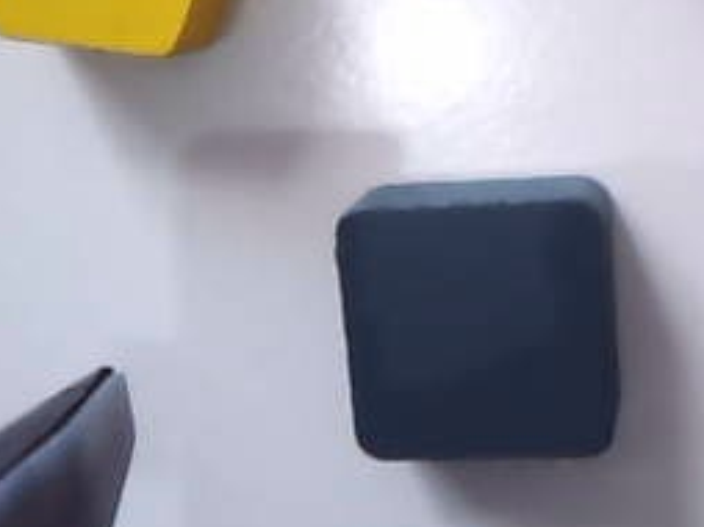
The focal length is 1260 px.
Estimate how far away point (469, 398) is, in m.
0.171
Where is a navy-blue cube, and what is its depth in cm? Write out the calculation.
Location: (475, 281)
Edge pixels: (473, 183), (483, 455)
Size in the image = sqrt((483 - 473)**2 + (455 - 183)**2) = 272 px
Real size ~ 3.7 cm
Distance = focal length * real size / size in the image = 1260 * 3.7 / 272 = 17.1 cm
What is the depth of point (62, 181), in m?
0.189
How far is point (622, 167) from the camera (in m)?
0.178
